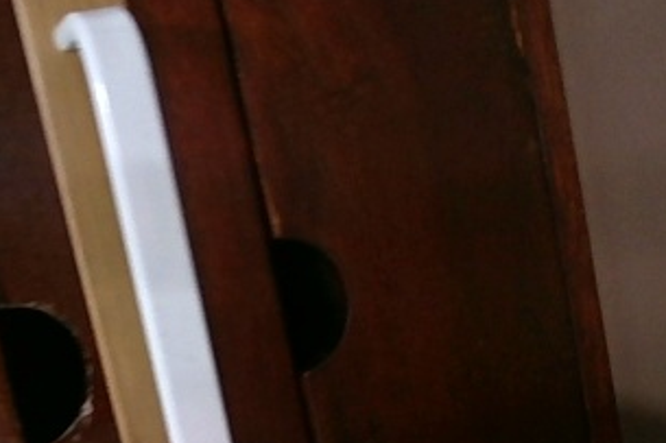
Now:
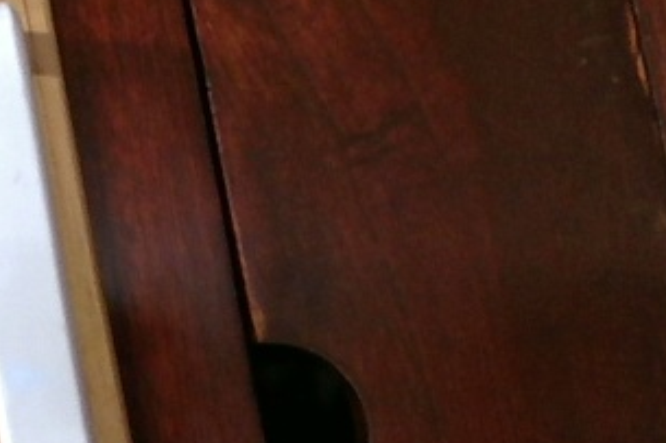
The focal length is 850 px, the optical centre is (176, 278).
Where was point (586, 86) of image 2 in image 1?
[484, 51]
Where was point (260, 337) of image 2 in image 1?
[277, 234]
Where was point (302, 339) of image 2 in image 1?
[304, 233]
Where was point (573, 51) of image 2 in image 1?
[476, 26]
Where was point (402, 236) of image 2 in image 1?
[367, 160]
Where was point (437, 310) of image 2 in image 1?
[390, 210]
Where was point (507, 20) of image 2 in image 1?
[434, 5]
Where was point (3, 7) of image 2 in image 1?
[122, 13]
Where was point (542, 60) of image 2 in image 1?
[456, 33]
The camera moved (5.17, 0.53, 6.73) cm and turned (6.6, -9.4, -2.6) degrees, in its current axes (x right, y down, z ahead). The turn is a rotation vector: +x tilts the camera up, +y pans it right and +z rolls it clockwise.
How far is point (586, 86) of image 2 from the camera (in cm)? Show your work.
In image 1: (484, 51)
Lens distortion: small
Without the rotation = (484, 51) rotated by (-6.6, 9.4, 2.6) degrees = (652, 158)
Parallax in y = 158 - 86 = 72 px
Pixels from centre = 158 - 278 = -120 px
Depth = (focal length * move down - pixels from centre * move ahead) / parallax = (850 * 0.53 - (-120) * 6.73) / 72 = (450.5 - (-807.6)) / 72 = 1258.1 / 72 = 17.5 cm
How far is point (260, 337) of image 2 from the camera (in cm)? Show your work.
In image 1: (277, 234)
Lens distortion: small
Without the rotation = (277, 234) rotated by (-6.6, 9.4, 2.6) degrees = (423, 340)
Parallax in x = 423 - 260 = 163 px
Pixels from centre = 423 - 176 = 247 px
Depth = (focal length * move right - pixels from centre * move ahead) / parallax = (850 * 5.17 - 247 * 6.73) / 163 = (4394.5 - 1662.31) / 163 = 2732.19 / 163 = 16.8 cm
